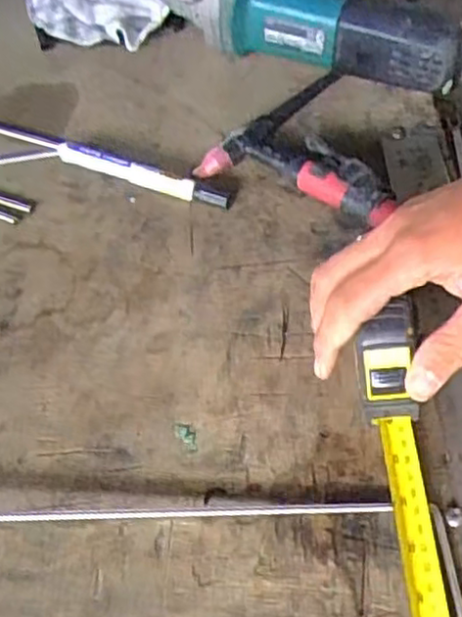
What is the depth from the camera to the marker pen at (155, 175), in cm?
52.2
